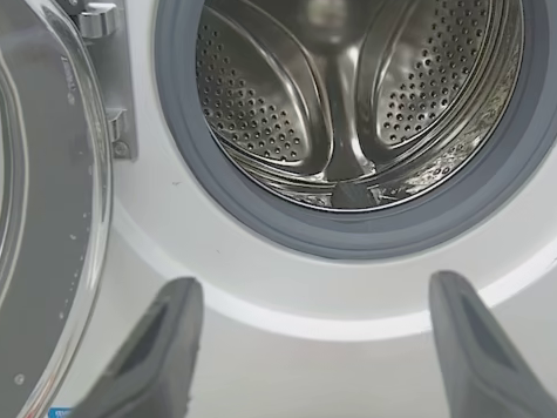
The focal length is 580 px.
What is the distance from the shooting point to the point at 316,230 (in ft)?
1.712

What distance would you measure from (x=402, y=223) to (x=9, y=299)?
326mm

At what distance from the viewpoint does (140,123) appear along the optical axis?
476 mm

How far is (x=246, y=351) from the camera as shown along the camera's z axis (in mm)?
552

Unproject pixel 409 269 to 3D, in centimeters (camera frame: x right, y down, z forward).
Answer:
(12.5, 5.7, 53.5)

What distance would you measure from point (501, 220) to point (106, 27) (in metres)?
0.367

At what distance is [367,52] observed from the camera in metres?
0.828

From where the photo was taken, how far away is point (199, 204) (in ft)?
1.665

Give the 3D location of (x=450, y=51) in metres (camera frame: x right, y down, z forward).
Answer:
(0.236, -0.217, 0.782)

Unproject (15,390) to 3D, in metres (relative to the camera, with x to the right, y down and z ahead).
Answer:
(-0.159, 0.110, 0.358)

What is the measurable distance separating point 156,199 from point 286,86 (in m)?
0.394

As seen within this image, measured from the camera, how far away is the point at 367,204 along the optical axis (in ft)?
1.792

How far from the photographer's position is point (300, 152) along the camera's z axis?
88.4 centimetres

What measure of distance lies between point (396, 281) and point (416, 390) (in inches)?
5.21

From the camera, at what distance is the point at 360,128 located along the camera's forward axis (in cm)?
87.6

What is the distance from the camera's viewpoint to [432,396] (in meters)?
0.586

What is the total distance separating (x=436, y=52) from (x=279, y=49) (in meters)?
0.219

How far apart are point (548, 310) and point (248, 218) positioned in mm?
309
